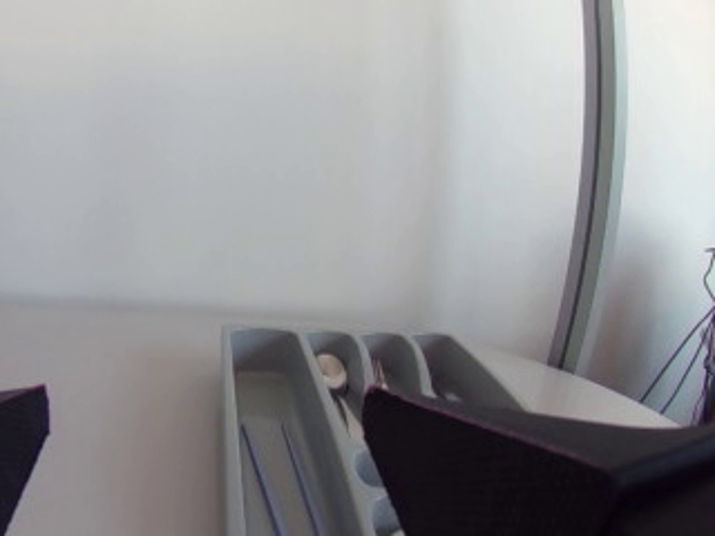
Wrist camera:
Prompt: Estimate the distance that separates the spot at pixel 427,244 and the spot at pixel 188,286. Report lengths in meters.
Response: 0.409 m

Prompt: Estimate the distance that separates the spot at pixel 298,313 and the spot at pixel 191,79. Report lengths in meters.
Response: 0.414 m

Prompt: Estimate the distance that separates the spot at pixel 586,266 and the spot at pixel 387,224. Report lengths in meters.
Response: 0.335 m

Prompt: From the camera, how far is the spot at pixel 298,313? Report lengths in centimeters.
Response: 83.8 cm

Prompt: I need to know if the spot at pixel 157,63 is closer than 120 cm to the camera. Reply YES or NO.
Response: YES

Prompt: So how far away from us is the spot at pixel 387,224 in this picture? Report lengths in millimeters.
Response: 848 mm

